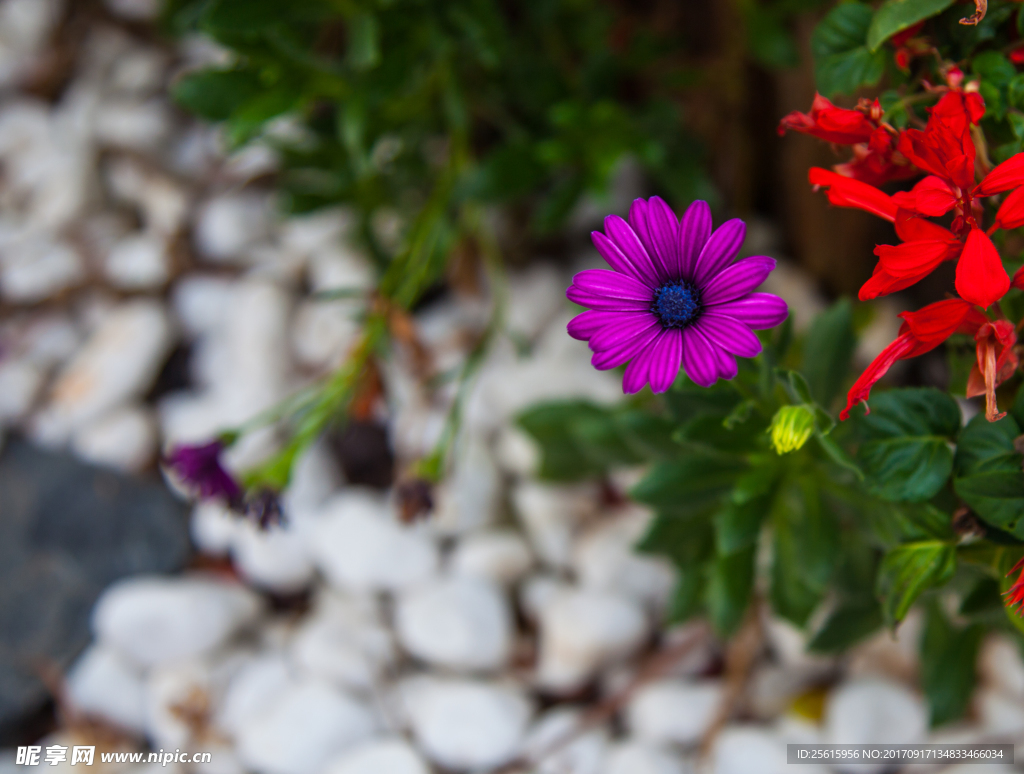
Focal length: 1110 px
width across the purple flower at (672, 297) (centimetres) = 5.5
sensor-to-red petal at (854, 194) distance (centimetres) = 27.5
